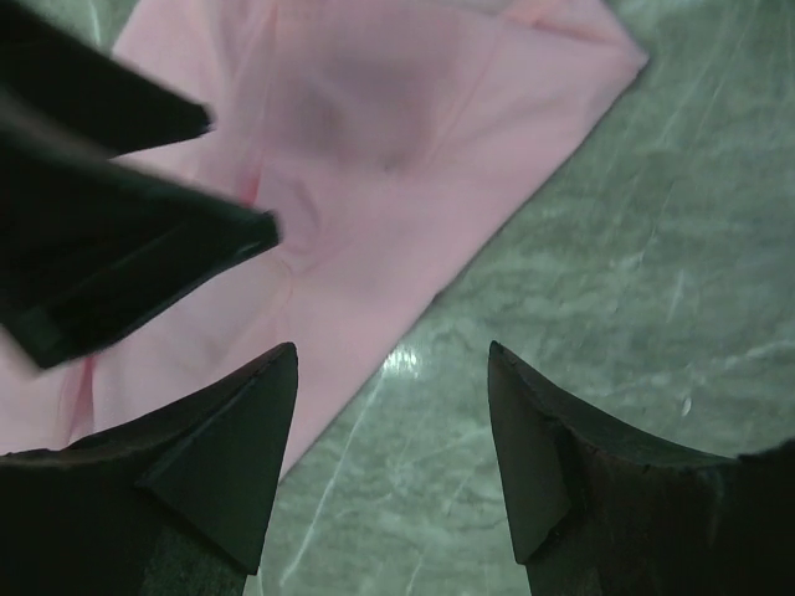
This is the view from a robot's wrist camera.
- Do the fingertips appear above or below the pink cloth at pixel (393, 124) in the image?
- Below.
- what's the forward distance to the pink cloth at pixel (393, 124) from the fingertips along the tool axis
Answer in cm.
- About 16.7 cm.
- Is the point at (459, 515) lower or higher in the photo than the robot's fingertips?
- Lower.
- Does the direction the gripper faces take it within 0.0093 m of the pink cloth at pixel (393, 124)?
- Nope.
